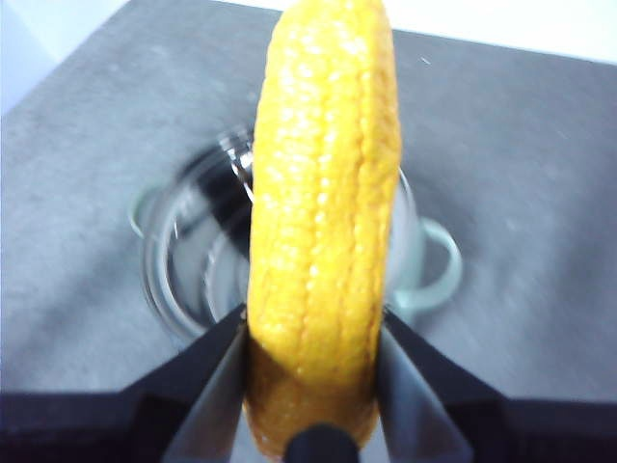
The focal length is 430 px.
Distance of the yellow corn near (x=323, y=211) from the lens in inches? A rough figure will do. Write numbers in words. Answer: Four inches
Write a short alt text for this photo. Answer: Gripper holding yellow corn above a pot on a grey surface
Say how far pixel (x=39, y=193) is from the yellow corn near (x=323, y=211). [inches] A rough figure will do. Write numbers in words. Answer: Twenty-seven inches
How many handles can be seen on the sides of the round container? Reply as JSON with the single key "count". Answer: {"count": 2}
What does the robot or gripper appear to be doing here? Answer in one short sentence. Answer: It seems to be holding a toy ear of corn over a pot, perhaps to put it in.
